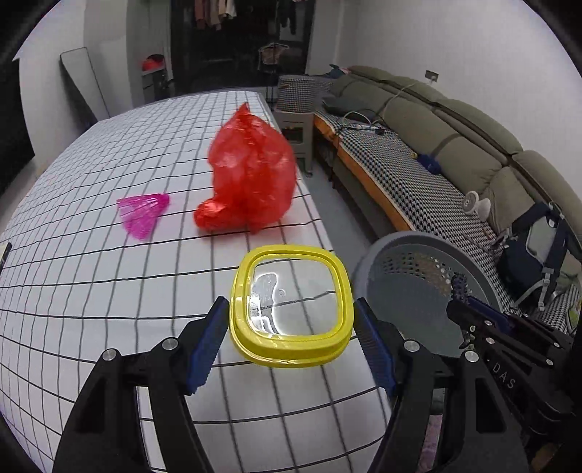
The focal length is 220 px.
camera-to-spot at <174, 137> distance (mm): 421
the red plastic bag near <251, 174> z distance from camera (mm): 186
depth reading for the basket near <407, 255> (mm): 327
